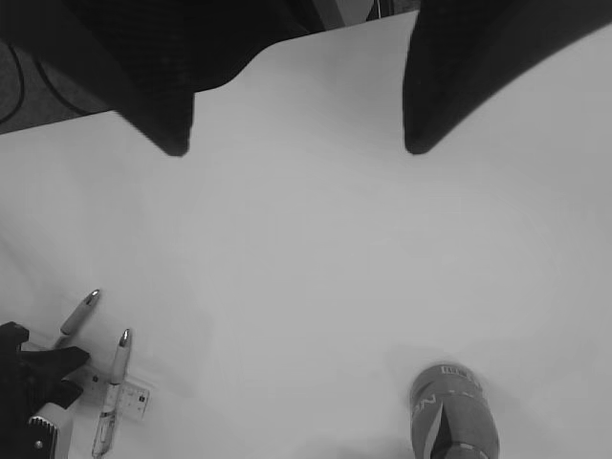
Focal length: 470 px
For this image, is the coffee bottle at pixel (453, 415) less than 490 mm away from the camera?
yes
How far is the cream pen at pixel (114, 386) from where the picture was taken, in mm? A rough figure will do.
The camera is 462 mm from the cream pen at pixel (114, 386).
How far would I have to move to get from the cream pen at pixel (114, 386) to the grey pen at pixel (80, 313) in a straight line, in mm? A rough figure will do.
Around 79 mm, point to point.
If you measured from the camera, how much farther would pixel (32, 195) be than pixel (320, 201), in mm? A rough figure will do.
Just about 66 mm.
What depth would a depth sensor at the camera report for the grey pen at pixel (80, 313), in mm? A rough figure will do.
458 mm.
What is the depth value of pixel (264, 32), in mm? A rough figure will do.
Approximately 389 mm.
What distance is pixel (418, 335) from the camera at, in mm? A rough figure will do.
Roughly 391 mm from the viewpoint.
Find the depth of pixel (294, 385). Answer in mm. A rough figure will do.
The camera is 425 mm from pixel (294, 385).
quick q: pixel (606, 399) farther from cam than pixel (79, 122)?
no
